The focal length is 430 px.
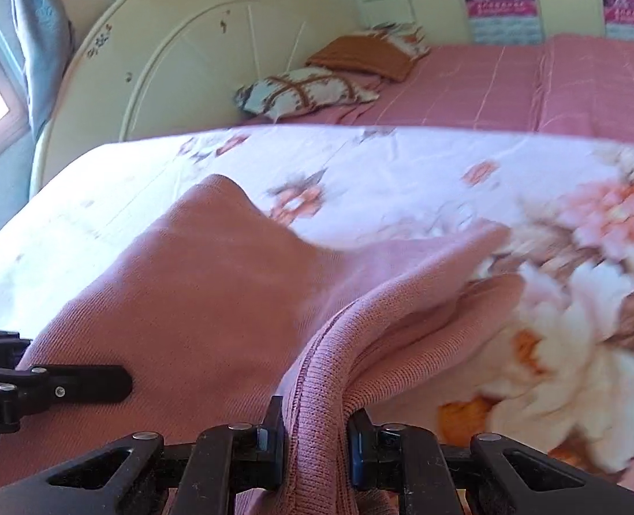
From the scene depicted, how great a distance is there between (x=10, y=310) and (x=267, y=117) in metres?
0.976

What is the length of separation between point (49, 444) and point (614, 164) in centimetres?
42.6

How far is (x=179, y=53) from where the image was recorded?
115.5cm

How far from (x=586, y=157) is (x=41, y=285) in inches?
23.15

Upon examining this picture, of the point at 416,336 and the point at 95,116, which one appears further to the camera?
the point at 95,116

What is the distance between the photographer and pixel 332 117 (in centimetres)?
124.5

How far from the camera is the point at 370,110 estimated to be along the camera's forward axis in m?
1.299

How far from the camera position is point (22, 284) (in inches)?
18.05

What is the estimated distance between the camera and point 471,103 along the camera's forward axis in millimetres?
1159

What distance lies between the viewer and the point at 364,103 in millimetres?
1344

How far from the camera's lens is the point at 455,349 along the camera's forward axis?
5.89 inches

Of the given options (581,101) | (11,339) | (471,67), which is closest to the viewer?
(11,339)

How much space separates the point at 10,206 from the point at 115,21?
22.01 inches

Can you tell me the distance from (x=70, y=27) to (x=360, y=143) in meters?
0.904

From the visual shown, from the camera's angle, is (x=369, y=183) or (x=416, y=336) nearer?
(x=416, y=336)

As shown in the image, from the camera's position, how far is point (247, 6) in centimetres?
137.3

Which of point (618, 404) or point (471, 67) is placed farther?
point (471, 67)

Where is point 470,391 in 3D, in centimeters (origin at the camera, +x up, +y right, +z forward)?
(-6.7, 7.8, 20.2)

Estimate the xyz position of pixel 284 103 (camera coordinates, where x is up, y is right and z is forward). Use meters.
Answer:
(0.456, -0.095, 1.214)

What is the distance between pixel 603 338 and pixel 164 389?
8.69 inches

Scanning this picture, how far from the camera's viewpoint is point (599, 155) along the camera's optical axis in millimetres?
312

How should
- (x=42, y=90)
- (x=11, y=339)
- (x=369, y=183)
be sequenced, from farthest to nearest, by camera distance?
(x=42, y=90) > (x=369, y=183) > (x=11, y=339)

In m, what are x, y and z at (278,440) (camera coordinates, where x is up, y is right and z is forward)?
(-0.043, -0.009, 0.095)
